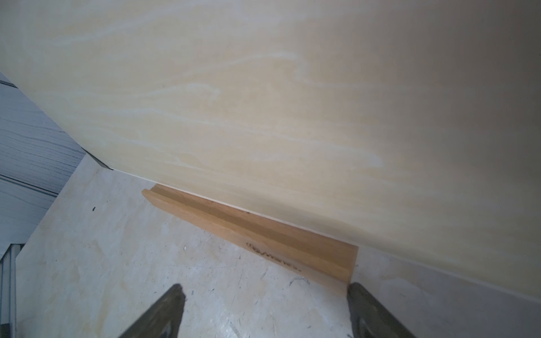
How far is the spot at pixel (86, 322) from where the picture was taken? In cm, please.
Its depth is about 24.6 cm.
Tell me how far into the scene the spot at pixel (56, 61) sits, measured from the camera. In cm, please.
Estimated at 11.3 cm.
The spot at pixel (403, 269) to the spot at pixel (86, 322), how far? In cm, please.
Estimated: 36.7 cm.
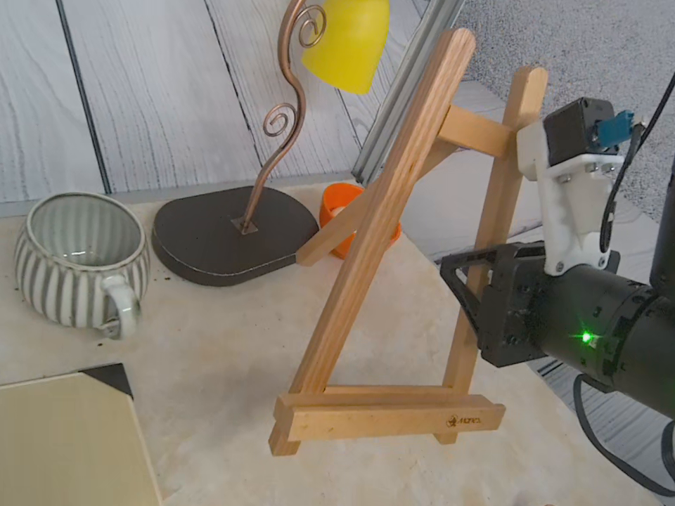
How far is the easel at (371, 238) from where the picture was taken? In cm, please.
Its depth is about 28.6 cm.
Tell me how far into the scene the spot at pixel (580, 283) sits, measured from the camera. In cm, please.
Estimated at 25.9 cm.
The mug at (77, 266) to the spot at pixel (351, 495), how far? In cm, please.
Estimated: 27.8 cm.
